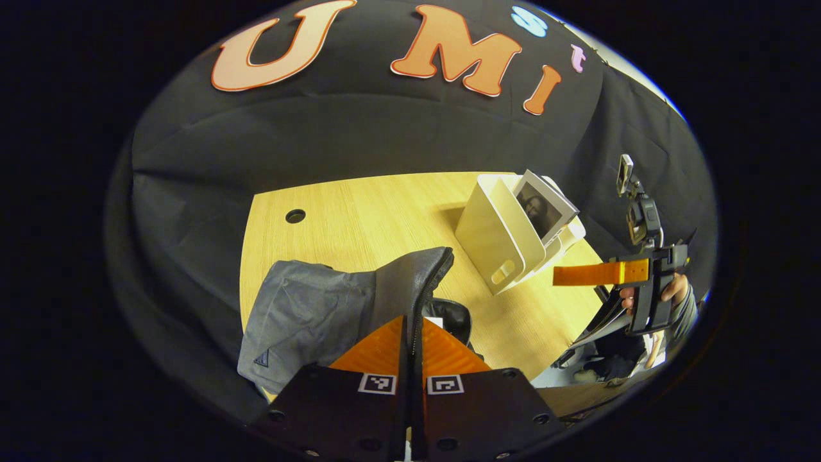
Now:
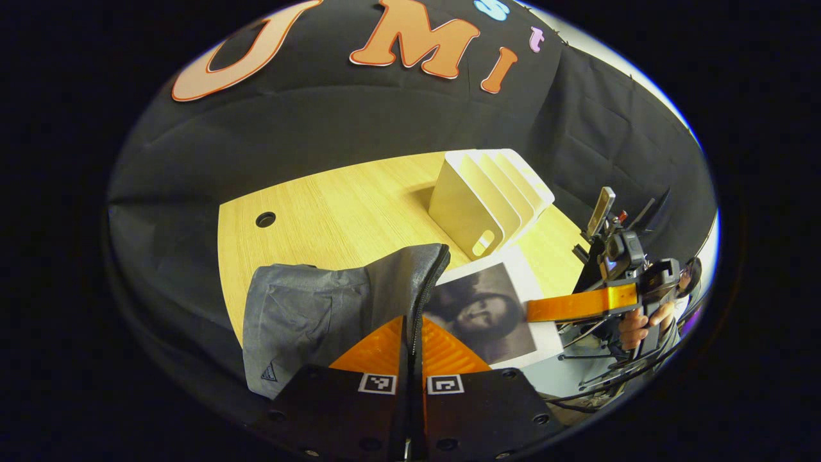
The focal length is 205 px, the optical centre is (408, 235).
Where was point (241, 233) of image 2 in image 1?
[269, 226]
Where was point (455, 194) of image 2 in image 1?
[483, 217]
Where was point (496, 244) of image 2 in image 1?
[516, 275]
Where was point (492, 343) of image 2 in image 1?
hidden
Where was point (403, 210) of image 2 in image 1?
[429, 227]
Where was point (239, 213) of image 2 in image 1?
[271, 206]
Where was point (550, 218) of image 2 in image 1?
[577, 253]
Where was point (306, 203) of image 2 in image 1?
[336, 206]
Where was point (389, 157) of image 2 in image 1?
[426, 171]
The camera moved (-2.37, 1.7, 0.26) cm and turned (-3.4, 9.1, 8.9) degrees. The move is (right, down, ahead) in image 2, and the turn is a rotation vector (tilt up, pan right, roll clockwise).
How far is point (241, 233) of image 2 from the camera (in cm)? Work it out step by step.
In image 1: (269, 226)
Lens distortion: too large to triangulate
Estimated depth ≈ 42.0 cm
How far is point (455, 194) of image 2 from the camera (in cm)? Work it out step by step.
In image 1: (483, 217)
Lens distortion: small
Without the rotation = (483, 217) rotated by (3.4, -9.1, -8.9) degrees = (444, 197)
Shift in x = 444 − 455 = -11 px
Pixels from centre = 444 − 408 = 36 px
Depth = (focal length × move right − pixels from centre × move ahead) / shift = (205 × (-2.37) − 36 × 0.26) / (-11) = (-485.85 − 9.36) / (-11) = -495.21 / (-11) = 45.0 cm
